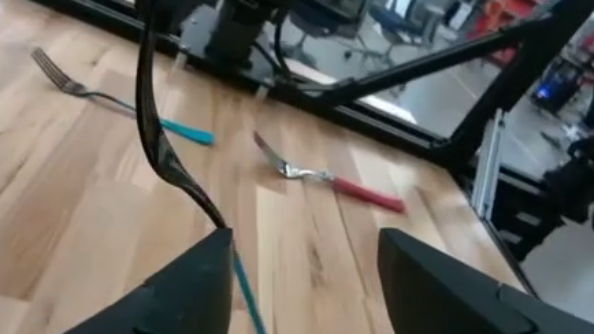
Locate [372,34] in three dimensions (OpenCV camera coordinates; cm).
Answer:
(64.8, -113.8, 387.5)

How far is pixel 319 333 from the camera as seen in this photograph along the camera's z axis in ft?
0.991

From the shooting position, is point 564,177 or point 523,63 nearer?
point 523,63

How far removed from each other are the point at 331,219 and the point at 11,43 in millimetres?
345

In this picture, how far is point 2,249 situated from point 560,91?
5.857m

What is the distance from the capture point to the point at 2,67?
1.200 ft

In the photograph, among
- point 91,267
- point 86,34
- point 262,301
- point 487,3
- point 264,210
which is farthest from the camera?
point 487,3

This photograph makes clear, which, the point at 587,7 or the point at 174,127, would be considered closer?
the point at 174,127

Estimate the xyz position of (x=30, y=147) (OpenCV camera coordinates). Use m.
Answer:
(-0.193, -0.014, 0.309)

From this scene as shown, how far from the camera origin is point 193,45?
0.539 m

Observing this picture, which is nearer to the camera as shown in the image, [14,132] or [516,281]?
[14,132]

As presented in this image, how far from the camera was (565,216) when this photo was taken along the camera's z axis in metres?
0.746

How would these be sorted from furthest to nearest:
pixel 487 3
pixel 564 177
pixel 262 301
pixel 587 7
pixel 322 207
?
pixel 487 3
pixel 564 177
pixel 587 7
pixel 322 207
pixel 262 301

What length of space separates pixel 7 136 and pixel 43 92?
0.072m

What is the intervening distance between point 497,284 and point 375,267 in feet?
1.062

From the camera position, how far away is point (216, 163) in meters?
0.405

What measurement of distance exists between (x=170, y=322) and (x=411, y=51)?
3990 mm

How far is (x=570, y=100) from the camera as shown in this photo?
197.82 inches

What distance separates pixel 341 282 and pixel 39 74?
0.319 meters

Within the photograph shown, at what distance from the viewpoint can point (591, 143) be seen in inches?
28.40

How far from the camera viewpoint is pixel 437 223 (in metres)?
0.519

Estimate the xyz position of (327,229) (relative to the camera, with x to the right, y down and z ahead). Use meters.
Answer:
(0.027, 0.057, 0.406)

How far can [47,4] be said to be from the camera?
49.0 centimetres
